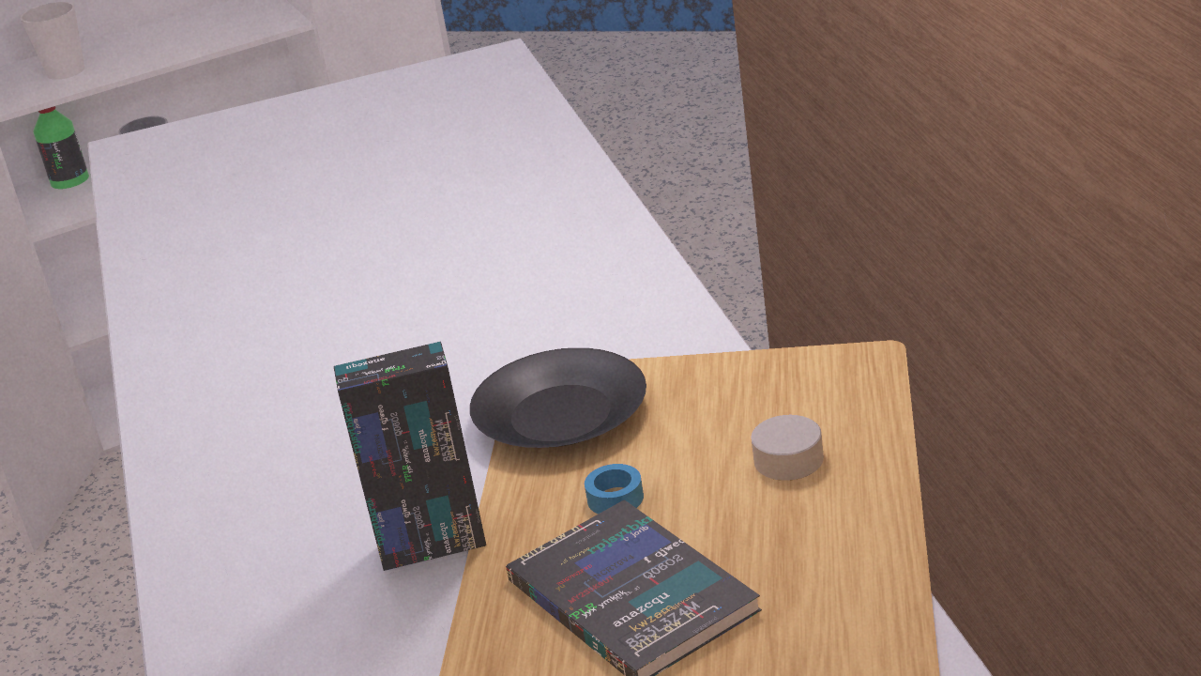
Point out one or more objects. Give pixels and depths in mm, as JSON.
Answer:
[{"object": "cylinder", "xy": [787, 447], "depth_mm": 1516}, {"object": "plate", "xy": [557, 397], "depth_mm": 1674}]

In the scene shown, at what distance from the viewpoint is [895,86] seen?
2.028 m

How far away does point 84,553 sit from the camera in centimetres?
302.9

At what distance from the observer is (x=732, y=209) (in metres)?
3.753

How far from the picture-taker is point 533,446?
1.579 meters

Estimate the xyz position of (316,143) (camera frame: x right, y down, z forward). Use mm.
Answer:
(-353, -242, 2262)

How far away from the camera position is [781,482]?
152.2 centimetres

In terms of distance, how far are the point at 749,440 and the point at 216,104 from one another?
202.0cm

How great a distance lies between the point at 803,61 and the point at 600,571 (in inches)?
41.89

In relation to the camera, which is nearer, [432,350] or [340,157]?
[432,350]

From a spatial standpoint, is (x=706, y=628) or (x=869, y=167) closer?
(x=706, y=628)

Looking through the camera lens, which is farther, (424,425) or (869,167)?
(869,167)

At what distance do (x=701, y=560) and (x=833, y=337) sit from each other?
111.5 centimetres

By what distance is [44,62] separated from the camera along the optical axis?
3.037m

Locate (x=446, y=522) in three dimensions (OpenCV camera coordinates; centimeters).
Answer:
(-12.6, 15.0, 148.3)

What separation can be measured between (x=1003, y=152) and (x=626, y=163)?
2249 mm

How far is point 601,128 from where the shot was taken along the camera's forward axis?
4.186 metres

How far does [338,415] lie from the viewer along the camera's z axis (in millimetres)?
1713
